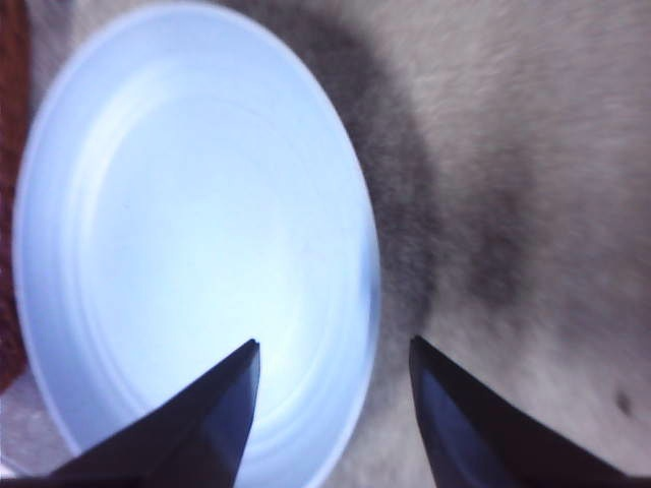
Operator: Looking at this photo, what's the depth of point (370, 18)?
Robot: I'd say 15.5 centimeters.
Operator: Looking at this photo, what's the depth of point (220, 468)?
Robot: I'd say 9.0 centimeters.
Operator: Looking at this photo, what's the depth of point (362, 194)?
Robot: I'd say 15.1 centimeters.
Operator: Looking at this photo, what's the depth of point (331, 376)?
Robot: I'd say 16.4 centimeters.
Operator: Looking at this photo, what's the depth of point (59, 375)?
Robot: I'd say 22.4 centimeters.
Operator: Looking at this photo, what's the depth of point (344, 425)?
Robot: I'd say 15.3 centimeters.
